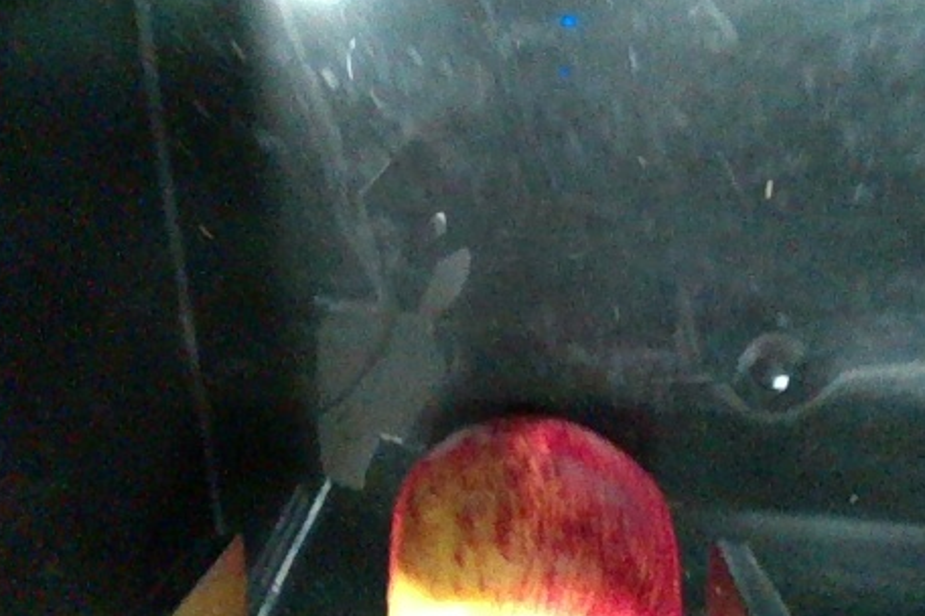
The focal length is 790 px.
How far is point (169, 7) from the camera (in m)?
0.17
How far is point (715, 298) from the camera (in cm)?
19.0
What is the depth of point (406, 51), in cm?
17.3
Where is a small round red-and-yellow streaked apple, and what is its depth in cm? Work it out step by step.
Location: (534, 568)
Opposite edges: (388, 589), (680, 589)
Apparent size = 680 - 388 = 292 px
True size ≈ 5.9 cm
Depth = focal length · true size / apparent size = 790 · 5.9 / 292 = 16.0 cm
